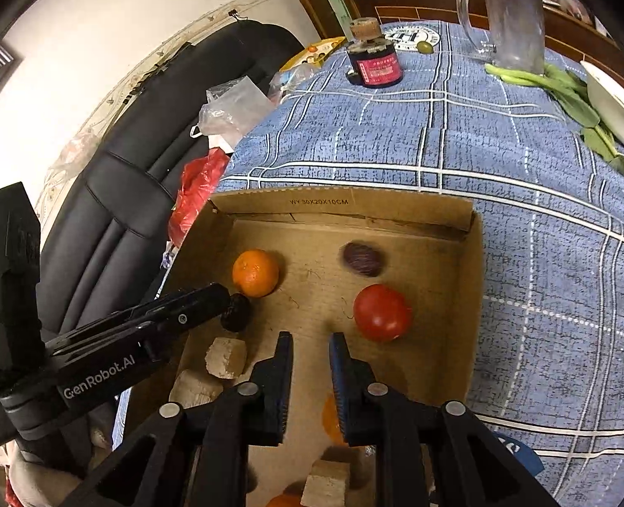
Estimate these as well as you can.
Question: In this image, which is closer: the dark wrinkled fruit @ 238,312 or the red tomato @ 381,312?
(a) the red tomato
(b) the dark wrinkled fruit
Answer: (a) the red tomato

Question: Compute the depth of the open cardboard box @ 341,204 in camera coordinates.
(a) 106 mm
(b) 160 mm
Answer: (b) 160 mm

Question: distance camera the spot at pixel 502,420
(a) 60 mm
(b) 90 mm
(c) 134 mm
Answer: (b) 90 mm

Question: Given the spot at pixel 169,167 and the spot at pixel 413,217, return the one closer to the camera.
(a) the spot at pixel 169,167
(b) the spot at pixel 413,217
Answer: (b) the spot at pixel 413,217

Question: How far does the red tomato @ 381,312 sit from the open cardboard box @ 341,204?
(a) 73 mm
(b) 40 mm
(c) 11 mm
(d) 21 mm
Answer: (a) 73 mm

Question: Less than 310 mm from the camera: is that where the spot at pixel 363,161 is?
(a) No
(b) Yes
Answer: (b) Yes

